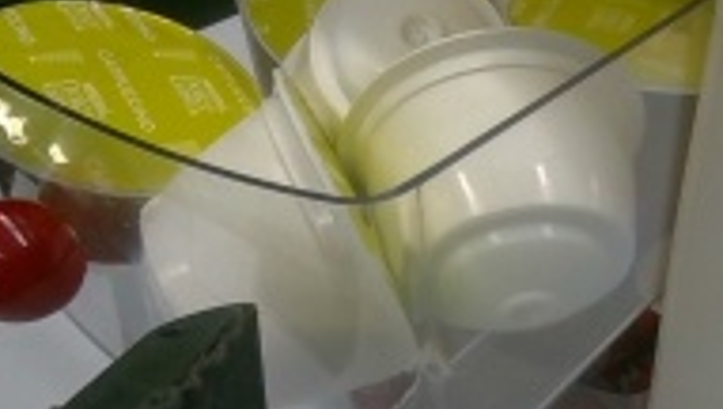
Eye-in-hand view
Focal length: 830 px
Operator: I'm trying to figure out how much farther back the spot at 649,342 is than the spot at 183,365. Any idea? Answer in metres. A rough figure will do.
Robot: 0.08
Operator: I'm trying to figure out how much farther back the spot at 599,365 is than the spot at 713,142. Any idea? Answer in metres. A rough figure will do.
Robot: 0.04
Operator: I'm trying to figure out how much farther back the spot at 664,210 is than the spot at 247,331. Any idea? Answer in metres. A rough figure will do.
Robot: 0.04
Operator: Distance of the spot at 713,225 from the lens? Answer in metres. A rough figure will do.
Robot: 0.14
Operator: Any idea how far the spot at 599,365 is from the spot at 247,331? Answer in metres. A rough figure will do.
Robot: 0.10
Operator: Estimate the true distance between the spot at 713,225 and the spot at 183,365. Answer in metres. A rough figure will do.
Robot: 0.10
